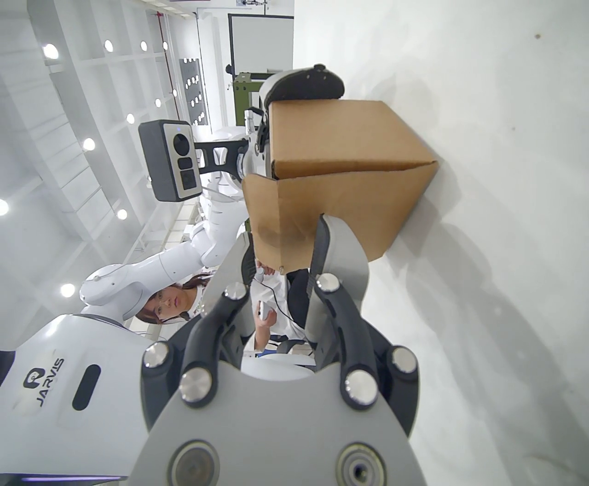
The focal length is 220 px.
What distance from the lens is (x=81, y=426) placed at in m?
0.280

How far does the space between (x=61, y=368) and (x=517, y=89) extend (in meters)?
0.568

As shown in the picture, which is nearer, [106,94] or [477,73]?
[477,73]

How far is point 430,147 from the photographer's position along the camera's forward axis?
0.108 metres

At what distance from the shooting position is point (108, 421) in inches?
11.99

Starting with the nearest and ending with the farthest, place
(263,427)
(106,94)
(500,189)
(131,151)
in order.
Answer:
1. (263,427)
2. (500,189)
3. (106,94)
4. (131,151)

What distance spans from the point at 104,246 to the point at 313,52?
555.6 cm

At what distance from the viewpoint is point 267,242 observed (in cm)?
13.4

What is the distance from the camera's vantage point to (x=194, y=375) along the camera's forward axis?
0.180 ft

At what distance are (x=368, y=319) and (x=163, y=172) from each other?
233 millimetres

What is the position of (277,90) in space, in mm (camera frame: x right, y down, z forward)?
(-9, -91, 145)

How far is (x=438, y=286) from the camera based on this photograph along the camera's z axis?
107 millimetres

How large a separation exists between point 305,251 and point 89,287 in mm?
612

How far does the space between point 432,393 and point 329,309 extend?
0.098 metres

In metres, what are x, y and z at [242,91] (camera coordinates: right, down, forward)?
(-0.173, -0.485, 0.775)

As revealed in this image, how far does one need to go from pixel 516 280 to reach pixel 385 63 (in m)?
0.146

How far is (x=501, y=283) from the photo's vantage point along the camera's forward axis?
7.4 cm

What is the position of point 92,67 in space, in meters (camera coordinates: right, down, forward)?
(-3.766, -3.002, 3.800)

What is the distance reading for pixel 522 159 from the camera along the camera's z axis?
0.065 m

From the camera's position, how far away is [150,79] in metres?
5.211

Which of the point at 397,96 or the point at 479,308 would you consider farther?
the point at 397,96

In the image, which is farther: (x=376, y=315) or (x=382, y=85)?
(x=376, y=315)

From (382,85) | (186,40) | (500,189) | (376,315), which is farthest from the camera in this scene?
(186,40)
